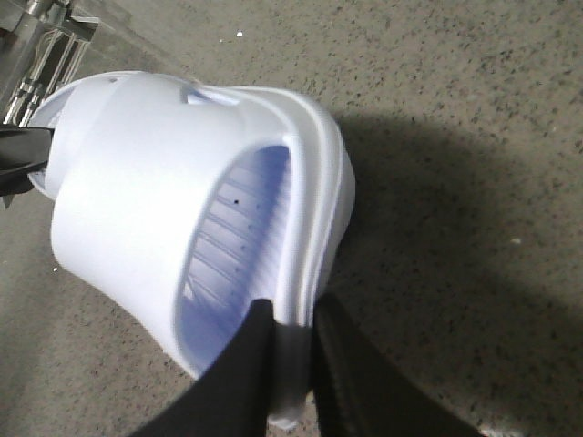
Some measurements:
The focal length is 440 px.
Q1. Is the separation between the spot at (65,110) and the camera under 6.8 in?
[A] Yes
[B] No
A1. [B]

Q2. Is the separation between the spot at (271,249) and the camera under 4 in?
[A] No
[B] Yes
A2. [A]

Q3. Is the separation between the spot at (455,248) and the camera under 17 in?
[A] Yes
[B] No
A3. [A]

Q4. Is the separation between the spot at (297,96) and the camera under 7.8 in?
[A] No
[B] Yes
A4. [B]

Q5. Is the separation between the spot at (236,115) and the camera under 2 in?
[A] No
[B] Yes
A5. [A]

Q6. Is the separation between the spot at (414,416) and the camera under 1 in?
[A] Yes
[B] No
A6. [B]

